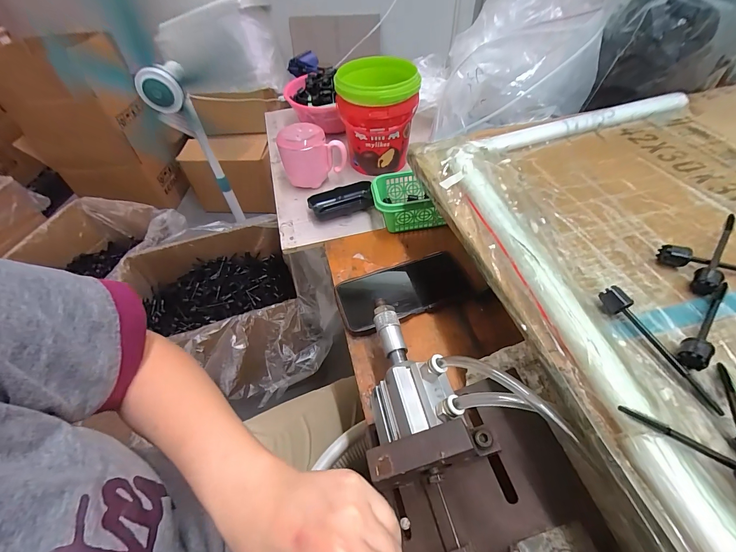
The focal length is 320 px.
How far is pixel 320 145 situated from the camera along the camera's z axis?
0.514 meters

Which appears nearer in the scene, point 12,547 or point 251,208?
point 12,547

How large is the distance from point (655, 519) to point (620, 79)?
0.519 m

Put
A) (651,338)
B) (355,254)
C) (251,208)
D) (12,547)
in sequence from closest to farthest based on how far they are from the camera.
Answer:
1. (12,547)
2. (651,338)
3. (355,254)
4. (251,208)

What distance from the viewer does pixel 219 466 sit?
0.216 metres

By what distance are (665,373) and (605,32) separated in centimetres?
47.0

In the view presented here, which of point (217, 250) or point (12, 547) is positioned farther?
point (217, 250)

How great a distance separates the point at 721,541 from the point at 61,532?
0.307 meters

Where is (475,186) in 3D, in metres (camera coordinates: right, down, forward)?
(0.104, -0.087, 0.311)

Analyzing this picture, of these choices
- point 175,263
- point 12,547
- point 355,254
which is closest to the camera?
point 12,547

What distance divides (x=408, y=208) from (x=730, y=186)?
1.061 ft

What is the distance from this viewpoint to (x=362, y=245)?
478mm

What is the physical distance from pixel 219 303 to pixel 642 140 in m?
0.890

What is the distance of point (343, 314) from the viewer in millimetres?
396

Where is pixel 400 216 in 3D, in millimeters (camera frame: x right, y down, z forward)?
(46, -86, 463)

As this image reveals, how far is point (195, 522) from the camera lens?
285 millimetres

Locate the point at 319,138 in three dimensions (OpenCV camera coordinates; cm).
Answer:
(-7.8, -22.3, 52.0)

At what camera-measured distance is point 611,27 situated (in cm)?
43.6

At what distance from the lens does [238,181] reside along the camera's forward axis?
1.510 meters

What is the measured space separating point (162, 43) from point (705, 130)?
5.697 feet

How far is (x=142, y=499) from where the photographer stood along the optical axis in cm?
20.4

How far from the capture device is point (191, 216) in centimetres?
173.0

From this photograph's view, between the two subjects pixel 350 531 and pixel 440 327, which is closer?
pixel 350 531
